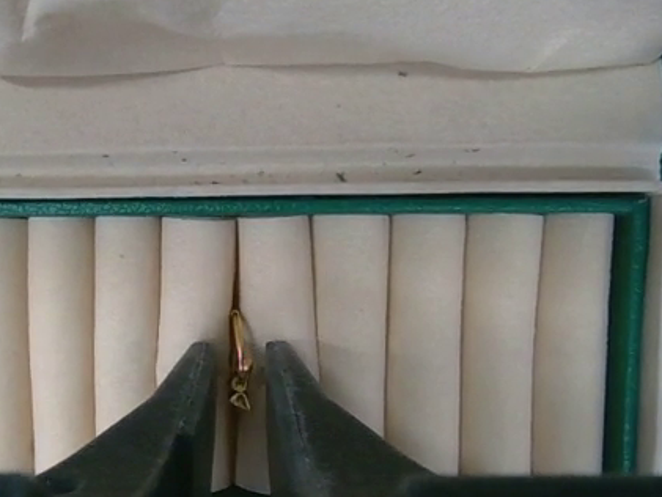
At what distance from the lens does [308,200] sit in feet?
0.467

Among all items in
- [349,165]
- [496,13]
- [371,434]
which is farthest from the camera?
[349,165]

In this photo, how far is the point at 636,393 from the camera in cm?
15.0

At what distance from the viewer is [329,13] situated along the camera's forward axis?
112mm

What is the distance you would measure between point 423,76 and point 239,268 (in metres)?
0.053

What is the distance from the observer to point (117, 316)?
142mm

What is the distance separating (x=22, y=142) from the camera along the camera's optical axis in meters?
0.135

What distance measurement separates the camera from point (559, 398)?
0.151 m

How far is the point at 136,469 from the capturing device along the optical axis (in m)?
0.076

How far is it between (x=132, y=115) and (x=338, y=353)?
0.214ft

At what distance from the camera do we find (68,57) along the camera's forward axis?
0.121 meters

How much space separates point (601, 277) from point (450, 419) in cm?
4.3

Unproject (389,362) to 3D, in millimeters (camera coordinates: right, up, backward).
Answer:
(12, -25, -149)

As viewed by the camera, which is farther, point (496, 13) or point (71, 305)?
point (71, 305)

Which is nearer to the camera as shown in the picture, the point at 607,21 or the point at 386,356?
the point at 607,21

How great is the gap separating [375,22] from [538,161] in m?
0.048

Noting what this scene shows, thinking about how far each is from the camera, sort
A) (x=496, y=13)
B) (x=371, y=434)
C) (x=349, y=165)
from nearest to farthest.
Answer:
1. (x=371, y=434)
2. (x=496, y=13)
3. (x=349, y=165)

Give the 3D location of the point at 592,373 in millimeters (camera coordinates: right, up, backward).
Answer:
(55, -27, -151)

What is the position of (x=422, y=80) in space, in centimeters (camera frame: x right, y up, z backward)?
(1.7, 3.2, -13.9)

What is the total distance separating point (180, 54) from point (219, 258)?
4.2cm

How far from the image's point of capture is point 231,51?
0.121m

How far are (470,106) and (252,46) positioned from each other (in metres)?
0.047

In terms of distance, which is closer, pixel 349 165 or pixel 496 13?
pixel 496 13
